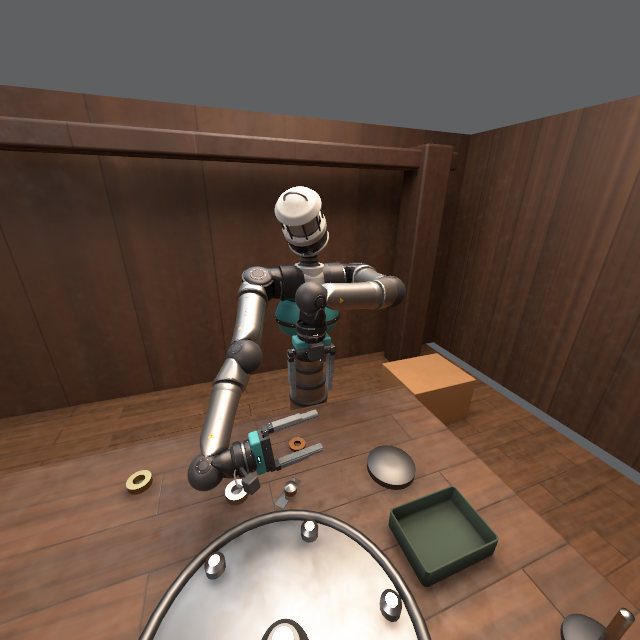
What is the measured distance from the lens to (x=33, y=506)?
0.692 metres

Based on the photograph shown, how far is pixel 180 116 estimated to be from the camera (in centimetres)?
172.8

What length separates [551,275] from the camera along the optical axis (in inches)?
76.93

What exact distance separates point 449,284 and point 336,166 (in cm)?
157.6

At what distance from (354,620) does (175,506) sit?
1.505 ft

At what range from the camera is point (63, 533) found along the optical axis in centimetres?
63.7

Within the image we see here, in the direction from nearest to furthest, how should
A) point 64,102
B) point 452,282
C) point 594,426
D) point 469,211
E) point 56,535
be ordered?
point 56,535, point 64,102, point 594,426, point 469,211, point 452,282

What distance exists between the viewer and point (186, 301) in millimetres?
2117

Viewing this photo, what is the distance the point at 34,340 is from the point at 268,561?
7.267 ft

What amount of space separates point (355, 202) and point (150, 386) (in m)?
2.124

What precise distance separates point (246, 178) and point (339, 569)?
2068 millimetres

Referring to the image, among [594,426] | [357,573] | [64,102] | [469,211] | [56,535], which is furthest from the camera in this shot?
[469,211]

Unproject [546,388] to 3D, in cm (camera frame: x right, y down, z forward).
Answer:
(160.0, 48.4, 207.3)

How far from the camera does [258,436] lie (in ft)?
1.959

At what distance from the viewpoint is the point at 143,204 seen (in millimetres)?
1821

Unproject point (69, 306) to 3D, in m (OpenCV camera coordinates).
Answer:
(-1.608, -0.087, 1.883)

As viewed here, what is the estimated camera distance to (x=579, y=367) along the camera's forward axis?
1864 millimetres

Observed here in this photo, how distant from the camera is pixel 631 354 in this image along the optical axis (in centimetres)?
161.8

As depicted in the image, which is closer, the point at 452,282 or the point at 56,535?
the point at 56,535

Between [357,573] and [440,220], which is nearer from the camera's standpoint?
[357,573]

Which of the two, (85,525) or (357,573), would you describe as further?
(85,525)

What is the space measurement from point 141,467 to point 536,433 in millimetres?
2230

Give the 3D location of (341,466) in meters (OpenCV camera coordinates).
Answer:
(0.059, 0.402, 0.806)
